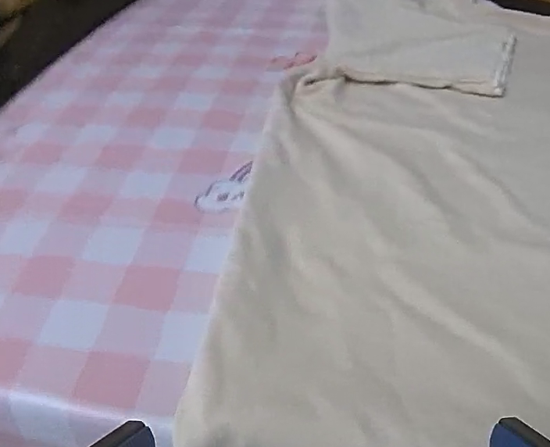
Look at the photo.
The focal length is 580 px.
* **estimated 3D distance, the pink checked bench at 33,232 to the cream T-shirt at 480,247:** 21.9 centimeters
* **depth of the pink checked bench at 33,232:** 27.5 centimeters
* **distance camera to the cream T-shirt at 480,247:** 26.9 centimeters
